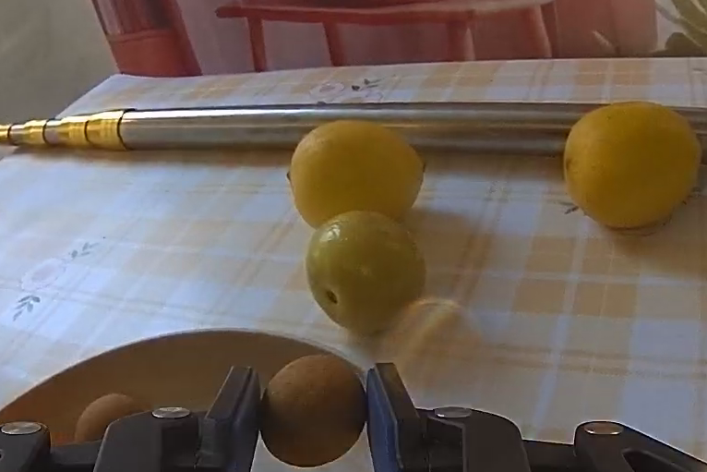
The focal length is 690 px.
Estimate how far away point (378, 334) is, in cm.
27.5
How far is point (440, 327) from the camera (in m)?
0.27
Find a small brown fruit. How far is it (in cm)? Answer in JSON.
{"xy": [316, 398], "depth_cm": 12.9}
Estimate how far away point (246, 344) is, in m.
0.25
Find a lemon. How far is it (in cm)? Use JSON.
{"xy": [633, 156], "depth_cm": 25.7}
